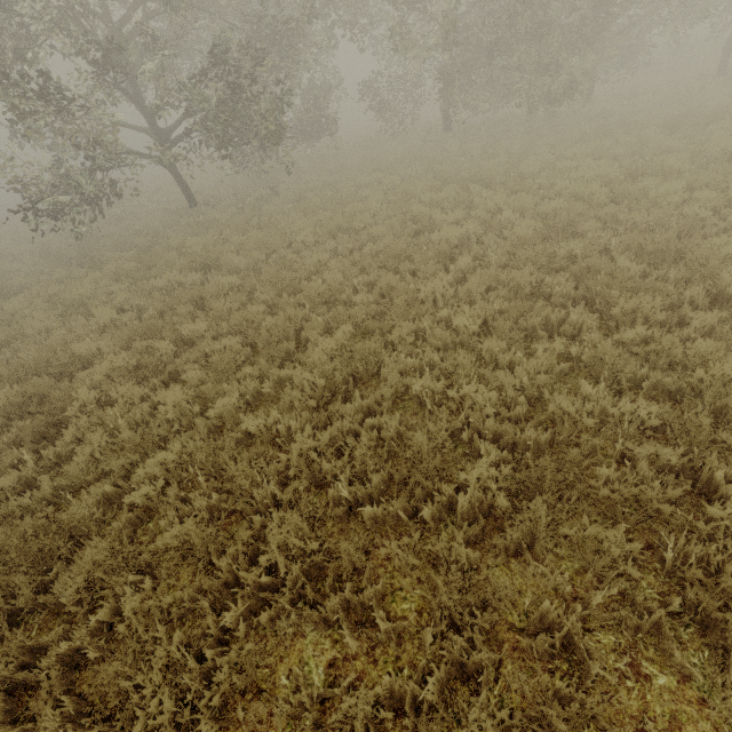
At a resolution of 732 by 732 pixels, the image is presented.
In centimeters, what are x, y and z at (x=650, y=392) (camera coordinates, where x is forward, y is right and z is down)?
(430, 334, 32)

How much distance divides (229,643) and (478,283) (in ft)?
19.8

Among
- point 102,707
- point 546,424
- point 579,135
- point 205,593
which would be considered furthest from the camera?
point 579,135

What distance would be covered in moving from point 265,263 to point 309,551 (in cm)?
850

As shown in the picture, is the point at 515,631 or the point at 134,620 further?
the point at 134,620

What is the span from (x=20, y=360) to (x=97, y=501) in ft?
17.8

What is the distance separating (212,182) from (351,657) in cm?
2687

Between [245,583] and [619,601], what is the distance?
298cm

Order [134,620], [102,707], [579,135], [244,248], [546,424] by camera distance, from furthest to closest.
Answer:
[579,135] > [244,248] > [546,424] > [134,620] > [102,707]

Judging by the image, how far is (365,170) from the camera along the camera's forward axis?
633 inches

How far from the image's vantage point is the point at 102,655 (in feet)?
10.5

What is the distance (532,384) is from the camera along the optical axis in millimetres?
4473

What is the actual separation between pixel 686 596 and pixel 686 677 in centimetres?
52

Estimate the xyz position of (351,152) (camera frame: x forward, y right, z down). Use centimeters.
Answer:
(2253, -88, -1313)

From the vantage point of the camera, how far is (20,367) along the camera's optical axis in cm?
687

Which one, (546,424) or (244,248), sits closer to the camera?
(546,424)

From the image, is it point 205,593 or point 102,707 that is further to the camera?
point 205,593

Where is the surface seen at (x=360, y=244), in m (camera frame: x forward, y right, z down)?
(9.36, -0.13, -3.11)

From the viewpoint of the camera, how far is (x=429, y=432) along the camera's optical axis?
13.4 feet

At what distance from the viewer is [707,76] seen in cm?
1820

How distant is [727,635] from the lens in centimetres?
240

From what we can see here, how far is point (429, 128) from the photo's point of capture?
72.6ft

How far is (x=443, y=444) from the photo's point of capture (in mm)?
4172
